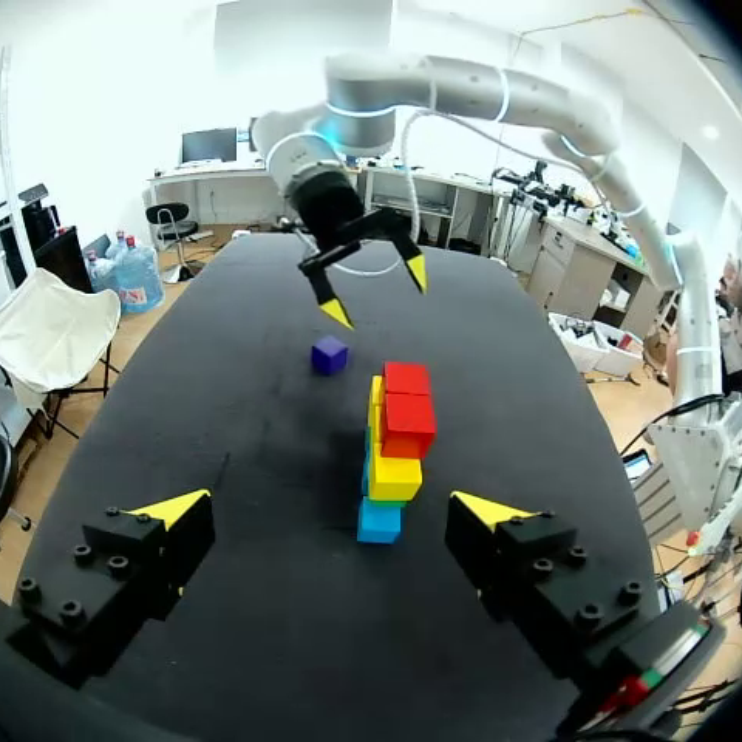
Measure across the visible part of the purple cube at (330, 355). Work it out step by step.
True size ≈ 4.9 cm
Opposite edges: (330, 336), (330, 376)
Size in pixels = 376 - 336 = 40 px
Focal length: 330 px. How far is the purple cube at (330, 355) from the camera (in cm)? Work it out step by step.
Distance from the camera = focal length × true size / size in pixels = 330 × 4.9 / 40 = 40.4 cm
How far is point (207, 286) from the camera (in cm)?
54.7
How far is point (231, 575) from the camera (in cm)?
21.8
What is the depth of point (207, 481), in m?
0.28
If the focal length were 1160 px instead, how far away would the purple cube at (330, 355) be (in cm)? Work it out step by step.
Distance from the camera = focal length × true size / size in pixels = 1160 × 4.9 / 40 = 142.1 cm
